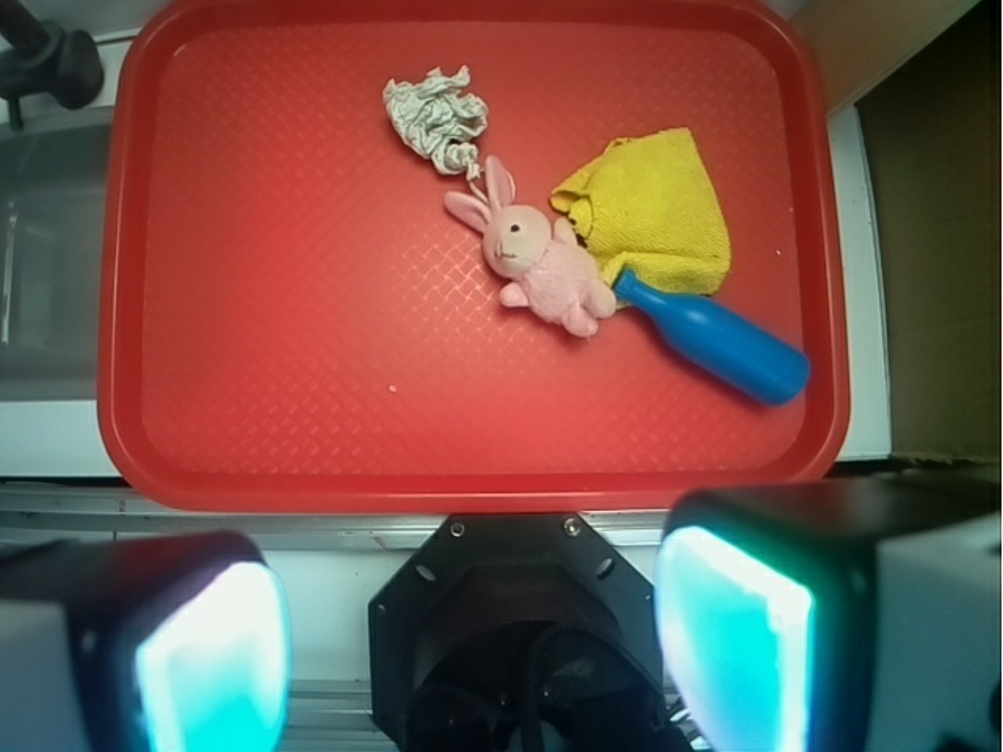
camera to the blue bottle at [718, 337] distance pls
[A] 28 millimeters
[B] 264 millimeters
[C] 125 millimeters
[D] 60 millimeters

B

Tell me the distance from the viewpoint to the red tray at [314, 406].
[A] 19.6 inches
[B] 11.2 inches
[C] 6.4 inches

B

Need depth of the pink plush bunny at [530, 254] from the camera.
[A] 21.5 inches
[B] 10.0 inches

B

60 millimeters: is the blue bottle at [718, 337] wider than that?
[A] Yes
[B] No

B

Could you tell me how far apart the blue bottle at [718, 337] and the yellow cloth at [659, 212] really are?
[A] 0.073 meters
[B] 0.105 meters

A

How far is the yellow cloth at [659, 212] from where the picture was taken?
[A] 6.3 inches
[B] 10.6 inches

B

